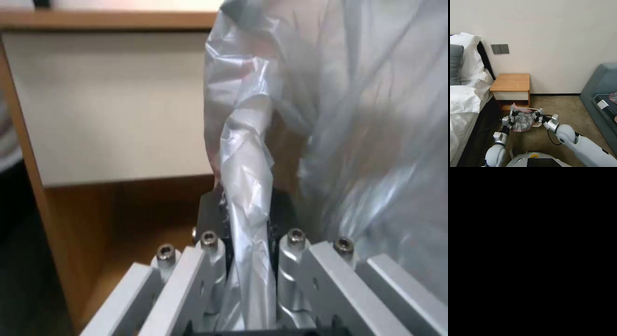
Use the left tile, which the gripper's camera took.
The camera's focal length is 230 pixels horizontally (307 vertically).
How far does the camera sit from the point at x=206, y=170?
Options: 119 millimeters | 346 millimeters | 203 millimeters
346 millimeters
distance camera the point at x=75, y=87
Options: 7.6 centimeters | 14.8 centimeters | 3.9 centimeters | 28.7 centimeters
28.7 centimeters
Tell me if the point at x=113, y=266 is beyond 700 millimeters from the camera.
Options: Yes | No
No
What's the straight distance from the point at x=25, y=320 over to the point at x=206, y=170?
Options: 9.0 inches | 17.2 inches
17.2 inches
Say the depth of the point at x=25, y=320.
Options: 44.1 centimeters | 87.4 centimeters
44.1 centimeters
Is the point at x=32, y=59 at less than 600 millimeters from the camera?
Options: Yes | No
Yes
